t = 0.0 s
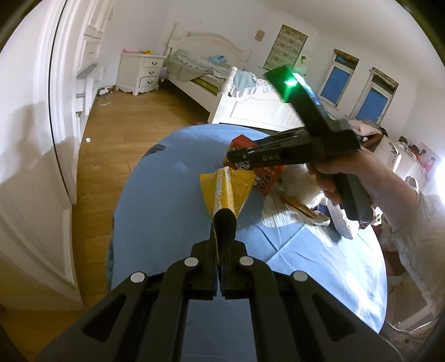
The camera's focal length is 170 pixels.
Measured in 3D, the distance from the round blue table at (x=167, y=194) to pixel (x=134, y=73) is 248.6 cm.
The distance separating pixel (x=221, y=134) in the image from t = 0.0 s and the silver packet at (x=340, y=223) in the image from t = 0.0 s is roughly 30.9 cm.
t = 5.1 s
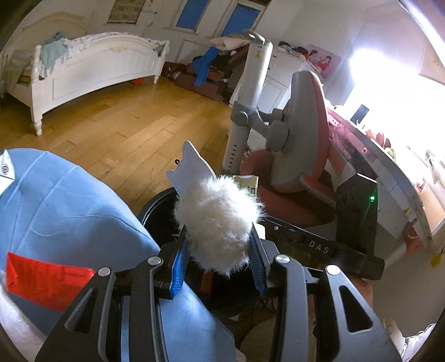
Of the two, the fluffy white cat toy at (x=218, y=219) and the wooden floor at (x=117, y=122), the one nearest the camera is the fluffy white cat toy.
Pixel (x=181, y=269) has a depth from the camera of 8.4 cm.
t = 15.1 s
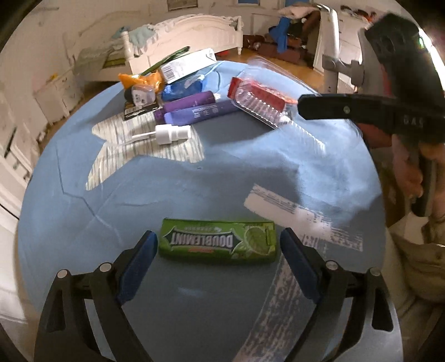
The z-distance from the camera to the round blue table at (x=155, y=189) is 15.1 cm.
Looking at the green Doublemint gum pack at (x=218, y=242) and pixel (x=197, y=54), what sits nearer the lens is the green Doublemint gum pack at (x=218, y=242).
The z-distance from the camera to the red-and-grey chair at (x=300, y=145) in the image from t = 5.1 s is 44.0 cm.
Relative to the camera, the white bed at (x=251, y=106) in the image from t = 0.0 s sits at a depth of 162.2 cm.
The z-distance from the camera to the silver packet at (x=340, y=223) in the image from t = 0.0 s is 24.8 cm.
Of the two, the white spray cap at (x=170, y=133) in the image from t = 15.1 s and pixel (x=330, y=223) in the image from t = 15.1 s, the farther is the white spray cap at (x=170, y=133) in the image from t = 15.1 s.
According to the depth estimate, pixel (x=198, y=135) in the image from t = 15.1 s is 18.9 cm from the camera.
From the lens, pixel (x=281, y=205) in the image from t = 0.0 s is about 27.2 cm away.
